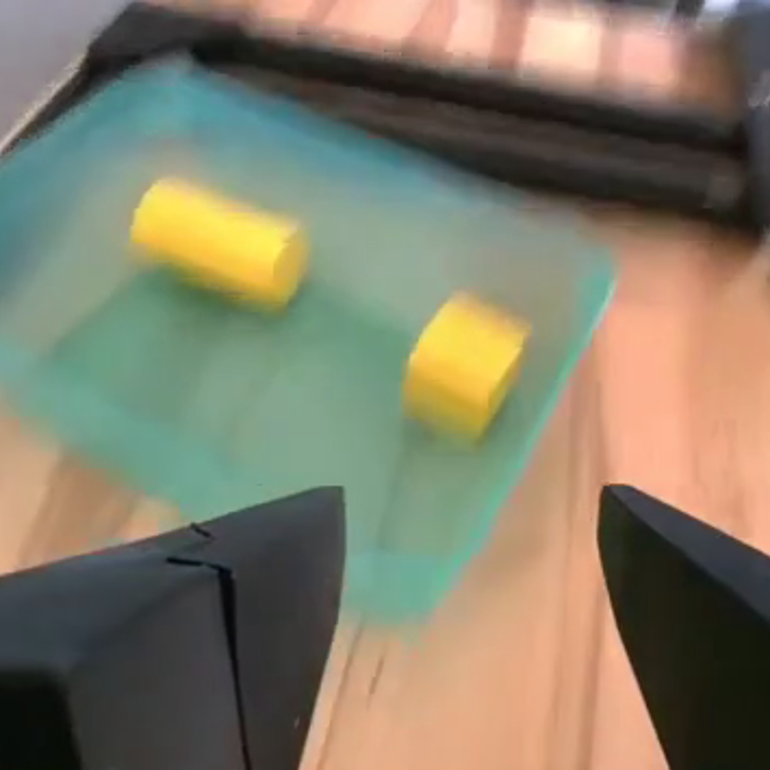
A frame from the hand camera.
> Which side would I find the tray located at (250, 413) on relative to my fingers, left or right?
That's left.
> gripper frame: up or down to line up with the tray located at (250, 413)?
Move the gripper down.
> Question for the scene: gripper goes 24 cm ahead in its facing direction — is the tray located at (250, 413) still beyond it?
No.
